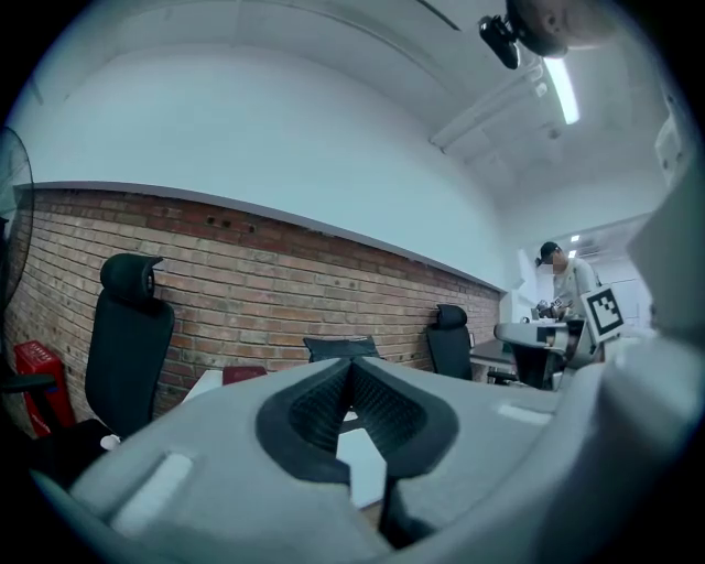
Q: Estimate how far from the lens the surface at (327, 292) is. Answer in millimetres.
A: 801 millimetres
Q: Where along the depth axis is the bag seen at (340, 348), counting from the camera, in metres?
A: 0.551 metres
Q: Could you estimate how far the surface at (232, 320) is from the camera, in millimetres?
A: 590 millimetres
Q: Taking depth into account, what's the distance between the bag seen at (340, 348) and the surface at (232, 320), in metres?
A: 0.458 metres
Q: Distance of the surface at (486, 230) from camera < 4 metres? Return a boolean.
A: true
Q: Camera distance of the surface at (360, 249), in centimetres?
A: 91.9 centimetres
